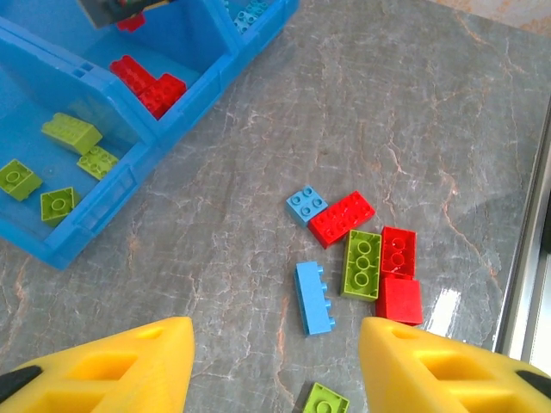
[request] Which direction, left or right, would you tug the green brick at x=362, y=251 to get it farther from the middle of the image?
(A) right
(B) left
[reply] A
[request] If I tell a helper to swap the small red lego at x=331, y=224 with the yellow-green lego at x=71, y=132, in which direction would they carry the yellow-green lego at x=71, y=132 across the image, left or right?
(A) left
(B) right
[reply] B
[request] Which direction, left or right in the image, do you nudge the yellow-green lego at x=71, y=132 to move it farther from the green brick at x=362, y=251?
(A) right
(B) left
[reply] B
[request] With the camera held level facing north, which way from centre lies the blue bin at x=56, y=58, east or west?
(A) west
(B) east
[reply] A
